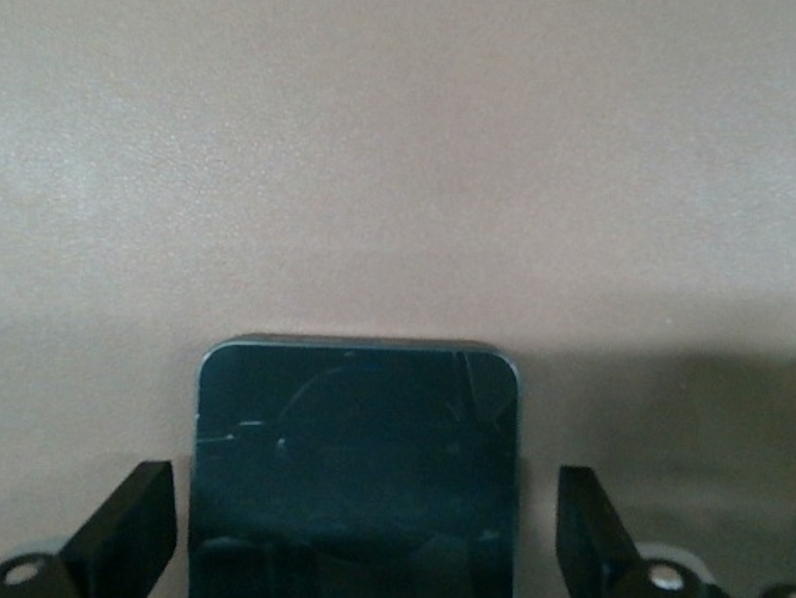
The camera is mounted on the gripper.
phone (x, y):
x=357, y=486
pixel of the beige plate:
Not in frame
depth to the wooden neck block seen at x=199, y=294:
Wooden neck block not visible
